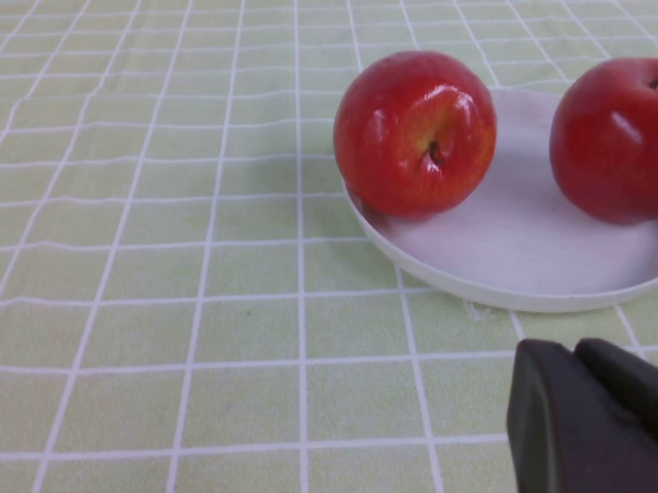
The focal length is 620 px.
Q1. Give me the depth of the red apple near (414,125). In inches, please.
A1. Roughly 11.0 inches from the viewpoint.

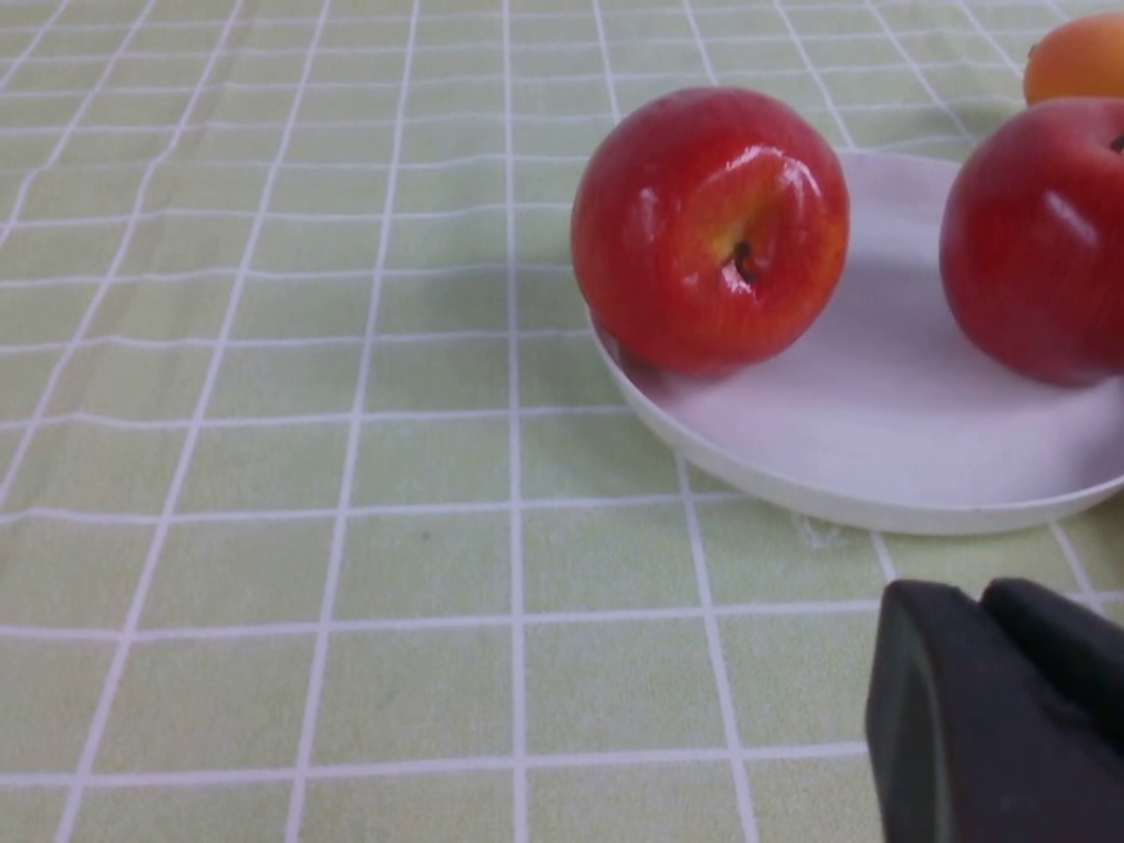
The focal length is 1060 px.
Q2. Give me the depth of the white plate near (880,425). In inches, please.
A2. Roughly 12.4 inches from the viewpoint.

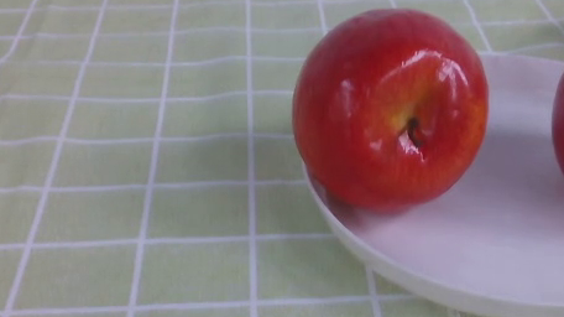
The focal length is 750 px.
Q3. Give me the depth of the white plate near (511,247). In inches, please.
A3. Roughly 12.4 inches from the viewpoint.

